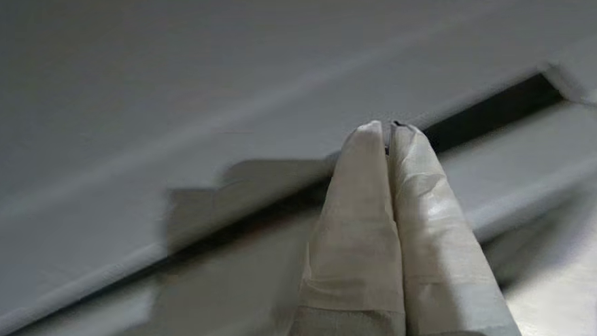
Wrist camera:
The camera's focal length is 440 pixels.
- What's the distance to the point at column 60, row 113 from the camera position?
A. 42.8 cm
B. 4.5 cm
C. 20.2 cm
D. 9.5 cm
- C.
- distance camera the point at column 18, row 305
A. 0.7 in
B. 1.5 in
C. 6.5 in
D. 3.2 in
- C.
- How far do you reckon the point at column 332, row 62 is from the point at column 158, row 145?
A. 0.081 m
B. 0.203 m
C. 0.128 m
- A.
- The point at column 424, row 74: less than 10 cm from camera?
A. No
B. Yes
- A.
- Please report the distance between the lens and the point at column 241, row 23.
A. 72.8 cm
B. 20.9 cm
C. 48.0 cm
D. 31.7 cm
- B.
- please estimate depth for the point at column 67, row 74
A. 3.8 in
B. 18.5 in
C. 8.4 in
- C.
